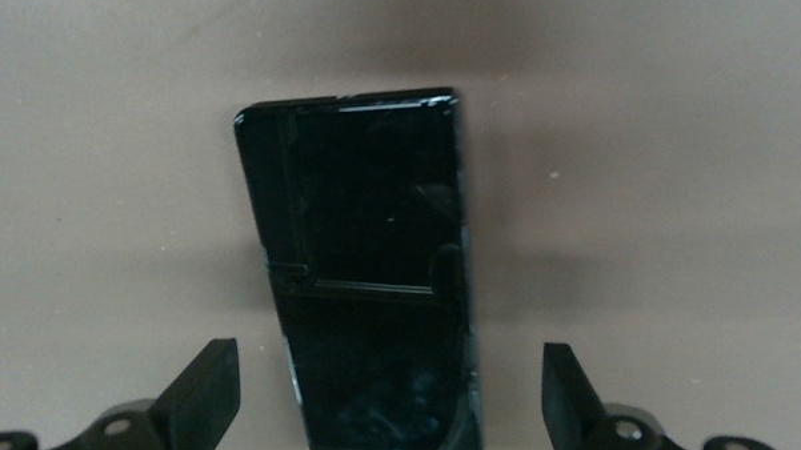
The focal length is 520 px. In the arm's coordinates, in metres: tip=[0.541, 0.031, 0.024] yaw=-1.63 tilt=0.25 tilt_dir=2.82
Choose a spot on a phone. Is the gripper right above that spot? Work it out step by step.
Phone: pixel (367, 286)
Where the gripper would land: (402, 314)
Gap right in the picture ≈ -0.012 m
Gap up in the picture ≈ 0.011 m
Picture right, in the arm's axes = (cos(yaw), sin(yaw)) = (cos(-1.63), sin(-1.63)) = (-0.059, -0.998)
Picture up, in the arm's axes = (-sin(yaw), cos(yaw)) = (0.998, -0.059)
Move = gap right × picture right + gap up × picture up = -0.012 × (-0.059, -0.998) + 0.011 × (0.998, -0.059) = (0.012, 0.011) m
Target = tip + move = (0.541, 0.031) + (0.012, 0.011) = (0.553, 0.042) m
Distance to move = √(0.012² + 0.011²) = 0.016 m
Lined up (within 0.02 m)? 0.016 < 0.02, so yes
